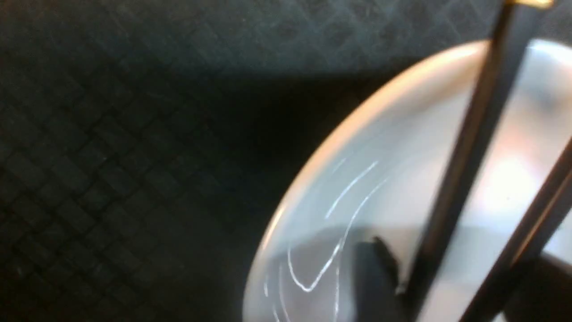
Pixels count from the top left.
Q1. In this picture, how far from the camera is the surface at (270, 75)? Tell me briefly.
A1. 13.3 cm.

Q2. How far from the surface at (97, 206) is the surface at (54, 70)? Tell me briefly.
A2. I get 4.8 cm.

Q3. depth of the surface at (54, 70)
Tell me briefly.
A3. The surface at (54, 70) sits about 13.3 cm away.

Q4. Relative to the camera, is the surface at (151, 23) farther off than the surface at (28, 255)? Reply YES or NO.
A4. NO

Q5. Depth reading at the surface at (97, 206)? Tell me briefly.
A5. Roughly 14.7 cm from the viewpoint.

Q6. Give me the depth of the surface at (18, 110). Tell me briefly.
A6. Approximately 13.7 cm.

Q7. How far away from the viewer does the surface at (220, 247) sit? Tell me briefly.
A7. Close to 15.2 cm.

